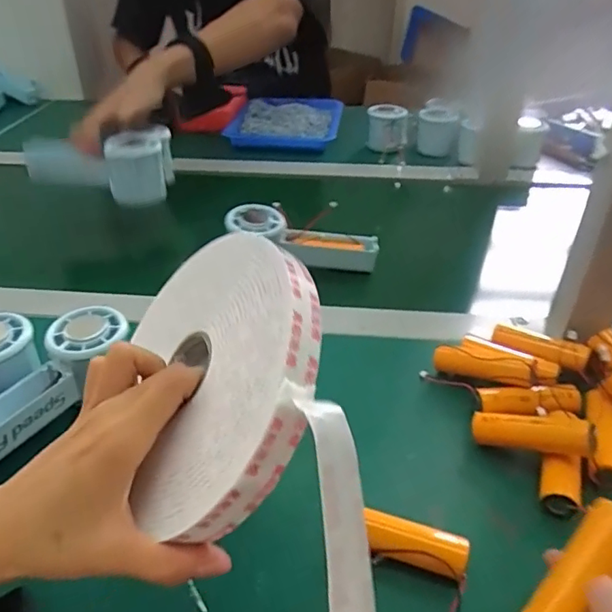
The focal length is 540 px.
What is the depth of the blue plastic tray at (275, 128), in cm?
92.1
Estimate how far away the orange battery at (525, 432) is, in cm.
35.3
